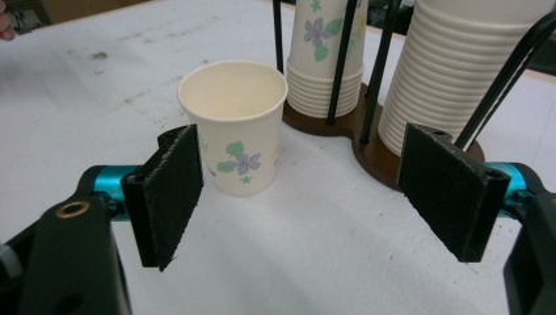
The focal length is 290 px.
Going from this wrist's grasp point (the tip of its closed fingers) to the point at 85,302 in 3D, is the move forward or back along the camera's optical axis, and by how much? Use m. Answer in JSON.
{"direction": "back", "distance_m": 0.067}

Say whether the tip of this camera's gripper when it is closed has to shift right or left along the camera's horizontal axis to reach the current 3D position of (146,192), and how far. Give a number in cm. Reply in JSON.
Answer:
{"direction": "left", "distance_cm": 3.9}

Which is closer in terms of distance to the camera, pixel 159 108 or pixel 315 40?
pixel 315 40

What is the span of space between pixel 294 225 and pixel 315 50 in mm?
140

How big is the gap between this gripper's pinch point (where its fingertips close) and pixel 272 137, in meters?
0.08

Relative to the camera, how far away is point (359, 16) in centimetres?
21.6

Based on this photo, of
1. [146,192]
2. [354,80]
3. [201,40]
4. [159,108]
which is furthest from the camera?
[201,40]

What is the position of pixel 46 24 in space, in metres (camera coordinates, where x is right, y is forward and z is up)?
(-1.411, 1.729, 0.811)

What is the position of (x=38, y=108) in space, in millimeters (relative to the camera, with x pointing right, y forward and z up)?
(-262, 310, 54)

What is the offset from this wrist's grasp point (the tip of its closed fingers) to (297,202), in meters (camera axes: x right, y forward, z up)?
(0.006, 0.100, -0.027)

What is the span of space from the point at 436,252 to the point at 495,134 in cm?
15.8

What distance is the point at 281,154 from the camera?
25.1 cm

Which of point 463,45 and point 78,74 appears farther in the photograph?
point 78,74

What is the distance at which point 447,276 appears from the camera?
0.561ft

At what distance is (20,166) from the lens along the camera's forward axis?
245 mm

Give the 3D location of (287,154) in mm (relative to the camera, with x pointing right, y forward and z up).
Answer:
(9, 251, 3)

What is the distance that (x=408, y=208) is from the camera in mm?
207

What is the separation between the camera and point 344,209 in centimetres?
20.8

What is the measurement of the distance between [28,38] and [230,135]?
1.629ft

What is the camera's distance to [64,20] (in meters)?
1.61

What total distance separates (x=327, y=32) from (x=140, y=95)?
0.22 metres

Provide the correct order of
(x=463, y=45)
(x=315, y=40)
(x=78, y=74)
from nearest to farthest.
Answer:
(x=463, y=45), (x=315, y=40), (x=78, y=74)

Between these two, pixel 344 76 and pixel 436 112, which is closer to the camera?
pixel 436 112

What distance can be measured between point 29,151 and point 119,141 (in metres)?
0.08

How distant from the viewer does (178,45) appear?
42.7cm

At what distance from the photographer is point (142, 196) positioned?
0.07m

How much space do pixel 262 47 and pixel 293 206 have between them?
0.29 metres
